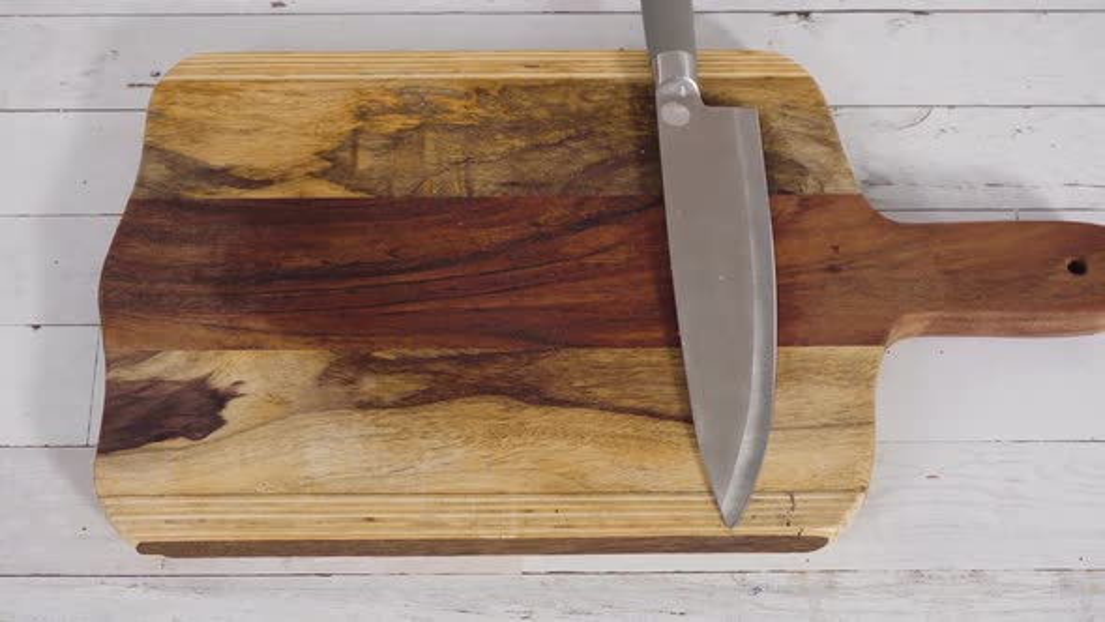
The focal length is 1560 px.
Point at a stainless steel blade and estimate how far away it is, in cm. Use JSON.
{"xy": [721, 276], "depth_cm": 65.1}
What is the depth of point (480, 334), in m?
0.66
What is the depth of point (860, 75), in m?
0.76
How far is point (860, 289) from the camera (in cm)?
66.5
